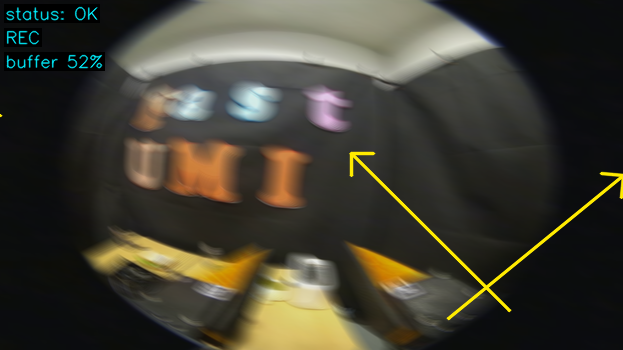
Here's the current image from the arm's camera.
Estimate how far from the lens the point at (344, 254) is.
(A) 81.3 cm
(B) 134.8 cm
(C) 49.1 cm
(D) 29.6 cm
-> A
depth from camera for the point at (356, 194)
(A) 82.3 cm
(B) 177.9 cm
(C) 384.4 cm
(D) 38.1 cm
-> A
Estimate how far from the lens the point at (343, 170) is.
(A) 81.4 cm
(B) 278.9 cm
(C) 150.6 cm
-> A
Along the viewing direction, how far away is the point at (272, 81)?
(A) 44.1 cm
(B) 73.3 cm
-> B
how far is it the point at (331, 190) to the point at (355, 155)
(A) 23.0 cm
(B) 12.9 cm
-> A
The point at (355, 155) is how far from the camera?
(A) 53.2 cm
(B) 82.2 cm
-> B
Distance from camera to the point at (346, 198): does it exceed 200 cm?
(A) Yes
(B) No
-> B
